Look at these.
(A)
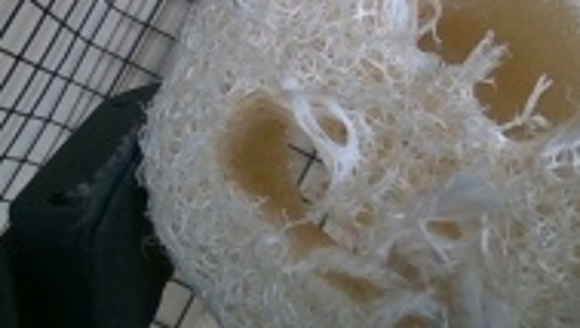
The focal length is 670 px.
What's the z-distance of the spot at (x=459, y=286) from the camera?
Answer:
65 mm.
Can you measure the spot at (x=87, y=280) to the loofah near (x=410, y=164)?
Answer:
35 mm.
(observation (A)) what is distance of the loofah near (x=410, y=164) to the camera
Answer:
67 mm.
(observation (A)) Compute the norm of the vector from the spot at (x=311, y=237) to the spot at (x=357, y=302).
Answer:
8 mm.
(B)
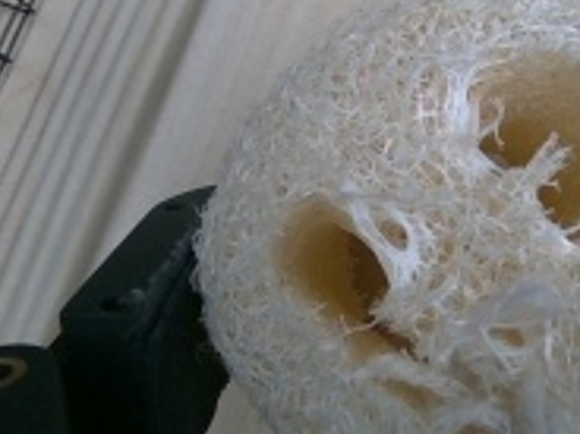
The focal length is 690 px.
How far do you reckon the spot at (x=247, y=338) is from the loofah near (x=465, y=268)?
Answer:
23 mm.
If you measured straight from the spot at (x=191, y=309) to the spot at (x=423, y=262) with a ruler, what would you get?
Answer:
30 mm.
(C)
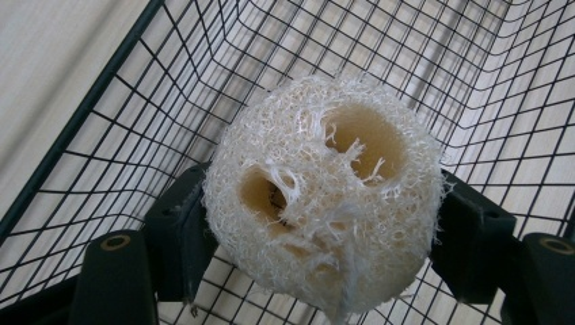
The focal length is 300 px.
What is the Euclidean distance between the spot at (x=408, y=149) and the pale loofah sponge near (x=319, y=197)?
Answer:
24 mm.
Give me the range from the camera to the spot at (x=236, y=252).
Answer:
67 mm.
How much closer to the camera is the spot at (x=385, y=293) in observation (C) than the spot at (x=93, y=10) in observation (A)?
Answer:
141 mm.
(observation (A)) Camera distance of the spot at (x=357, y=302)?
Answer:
65 mm.
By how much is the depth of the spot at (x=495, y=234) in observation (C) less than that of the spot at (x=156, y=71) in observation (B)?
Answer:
101 mm.
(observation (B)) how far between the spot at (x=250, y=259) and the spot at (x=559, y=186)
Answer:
34 mm.
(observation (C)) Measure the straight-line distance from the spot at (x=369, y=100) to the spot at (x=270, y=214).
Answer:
36 mm.
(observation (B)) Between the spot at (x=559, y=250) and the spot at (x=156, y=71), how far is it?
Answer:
125 mm.
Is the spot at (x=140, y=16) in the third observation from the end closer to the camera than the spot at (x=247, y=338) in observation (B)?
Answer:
No.
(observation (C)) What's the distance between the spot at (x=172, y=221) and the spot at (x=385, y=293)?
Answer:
51 mm.
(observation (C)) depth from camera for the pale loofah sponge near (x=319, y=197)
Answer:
67 mm.
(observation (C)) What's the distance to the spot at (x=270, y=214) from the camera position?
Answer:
69 mm.
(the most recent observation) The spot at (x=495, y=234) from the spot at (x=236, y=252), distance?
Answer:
60 mm.
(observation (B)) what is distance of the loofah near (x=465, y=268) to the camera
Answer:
65 mm.
